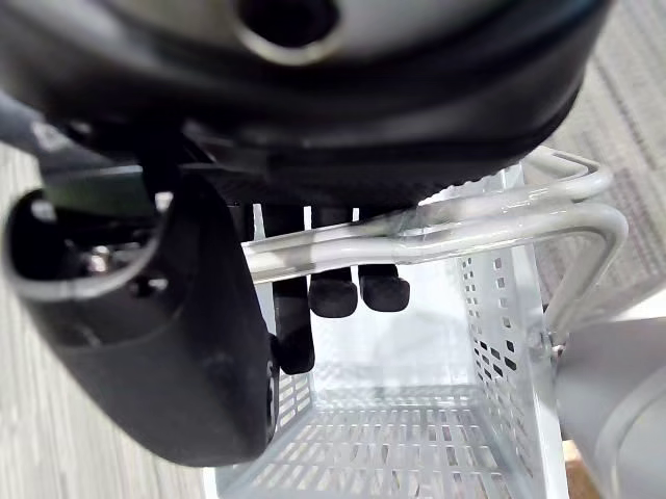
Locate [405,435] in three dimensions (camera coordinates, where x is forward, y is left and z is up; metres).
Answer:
(0.307, -0.064, -0.177)

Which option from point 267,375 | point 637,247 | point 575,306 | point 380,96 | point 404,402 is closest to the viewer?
point 380,96

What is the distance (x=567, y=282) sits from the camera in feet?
0.409

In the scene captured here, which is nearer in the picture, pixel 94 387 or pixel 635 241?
pixel 94 387

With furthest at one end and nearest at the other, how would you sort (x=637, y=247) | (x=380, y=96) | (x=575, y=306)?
(x=637, y=247) > (x=575, y=306) > (x=380, y=96)

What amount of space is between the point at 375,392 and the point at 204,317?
1.227 feet

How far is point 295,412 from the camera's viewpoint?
34.5cm

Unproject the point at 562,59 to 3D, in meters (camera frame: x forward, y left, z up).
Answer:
(0.050, -0.036, 0.031)

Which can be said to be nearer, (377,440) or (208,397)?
(208,397)

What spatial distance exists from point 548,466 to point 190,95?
0.234 meters

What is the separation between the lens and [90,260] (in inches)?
1.84

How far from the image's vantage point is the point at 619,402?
0.126m

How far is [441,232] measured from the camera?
85mm

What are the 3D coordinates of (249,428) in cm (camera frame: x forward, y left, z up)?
(7.1, 2.0, -4.0)

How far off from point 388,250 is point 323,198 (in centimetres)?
2.5

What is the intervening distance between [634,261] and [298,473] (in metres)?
0.620

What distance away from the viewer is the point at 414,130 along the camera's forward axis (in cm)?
5.3

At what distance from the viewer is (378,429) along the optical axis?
0.324 meters

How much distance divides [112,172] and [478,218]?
8.2 centimetres

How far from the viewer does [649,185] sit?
0.522 metres

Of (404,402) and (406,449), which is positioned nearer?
(406,449)

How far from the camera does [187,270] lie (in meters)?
0.051

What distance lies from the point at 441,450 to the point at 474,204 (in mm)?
265
